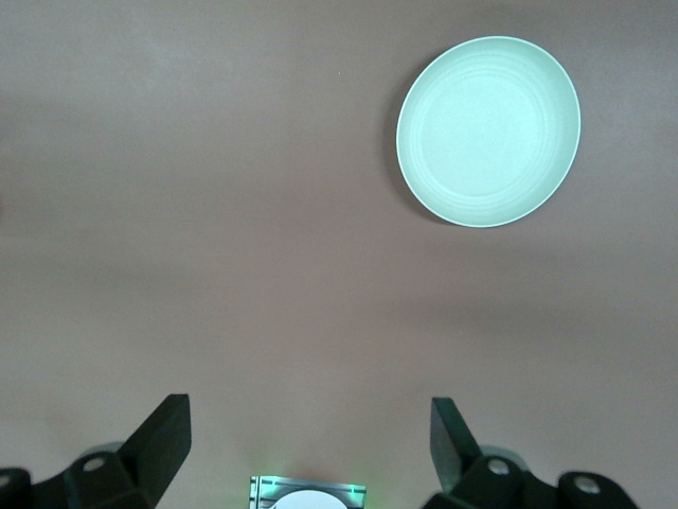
How far does the camera sit from the green plate near column 489, row 132?
A: 101.3cm
B: 196.6cm
C: 52.2cm
D: 381.5cm
Answer: C
Is pixel column 20, row 161 farther from the camera than pixel column 212, row 398, or is it the other way around?
A: pixel column 212, row 398
B: pixel column 20, row 161
Answer: A
Pixel column 194, row 32 — depth?
A: 49.5cm
B: 102.7cm
Answer: A
At what distance from the camera does pixel column 310, row 161 appear?
A: 53.9cm
B: 31.6cm
Answer: A
What's the as-the-crow-flies distance from the green plate near column 489, row 132 to pixel column 20, row 161?
A: 100.7cm
B: 37.9cm
C: 61.8cm
Answer: C
Could you estimate how far pixel column 421, row 281 is from the camera?
A: 96.9cm
B: 58.4cm
Answer: B
Need the camera-distance difference: pixel column 485, row 363 minus pixel column 457, row 35.
A: 8.1cm
B: 30.1cm
C: 19.5cm
D: 12.6cm
Answer: D
What's the spatial distance between pixel column 212, row 398 and pixel column 310, row 161?
A: 22.0cm
B: 39.7cm
Answer: B
